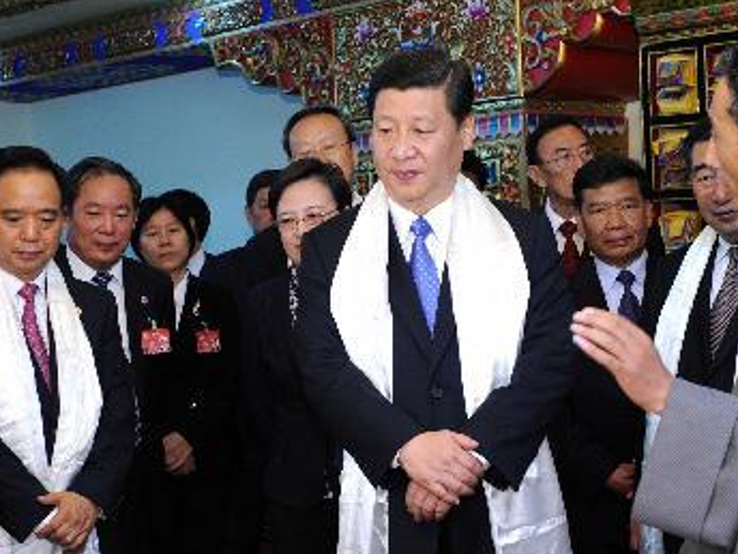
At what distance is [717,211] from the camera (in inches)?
109

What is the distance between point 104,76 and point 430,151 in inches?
276

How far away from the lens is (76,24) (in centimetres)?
857

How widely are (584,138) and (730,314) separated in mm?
1698

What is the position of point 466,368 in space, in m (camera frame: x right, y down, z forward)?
(0.18, 0.16, 2.29)

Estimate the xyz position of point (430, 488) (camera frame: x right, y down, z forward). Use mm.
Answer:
(103, 356, 2138)

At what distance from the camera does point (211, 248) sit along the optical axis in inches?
343

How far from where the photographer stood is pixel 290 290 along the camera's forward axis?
3.15 metres

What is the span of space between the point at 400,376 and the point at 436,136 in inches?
17.6

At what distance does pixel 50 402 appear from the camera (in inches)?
110

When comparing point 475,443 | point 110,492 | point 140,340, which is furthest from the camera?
point 140,340

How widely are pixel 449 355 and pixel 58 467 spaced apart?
0.95 meters

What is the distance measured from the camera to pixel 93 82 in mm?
9278

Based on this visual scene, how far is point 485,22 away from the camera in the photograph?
6.06 metres

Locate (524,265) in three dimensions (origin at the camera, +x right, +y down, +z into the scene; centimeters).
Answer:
(29, -2, 240)

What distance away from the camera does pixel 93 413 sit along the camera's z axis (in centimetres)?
280

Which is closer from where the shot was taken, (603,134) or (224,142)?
(603,134)

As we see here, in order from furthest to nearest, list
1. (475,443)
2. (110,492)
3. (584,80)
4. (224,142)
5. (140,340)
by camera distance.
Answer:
1. (224,142)
2. (584,80)
3. (140,340)
4. (110,492)
5. (475,443)

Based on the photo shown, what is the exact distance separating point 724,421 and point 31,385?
168cm

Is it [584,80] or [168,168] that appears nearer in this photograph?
[584,80]

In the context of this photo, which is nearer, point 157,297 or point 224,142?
point 157,297

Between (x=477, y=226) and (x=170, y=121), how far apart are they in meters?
6.78

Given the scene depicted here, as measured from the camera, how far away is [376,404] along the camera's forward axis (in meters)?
2.22
